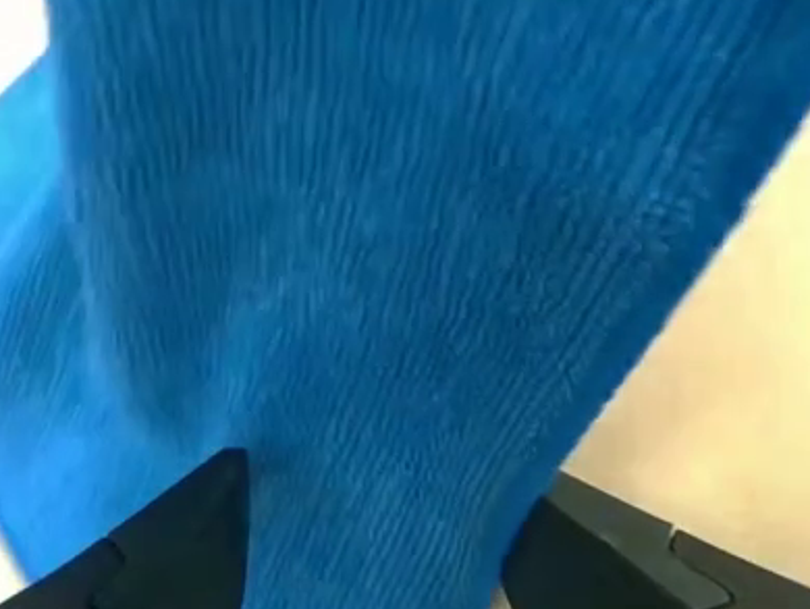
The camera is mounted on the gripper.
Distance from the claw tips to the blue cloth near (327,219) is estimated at 1.7 in.
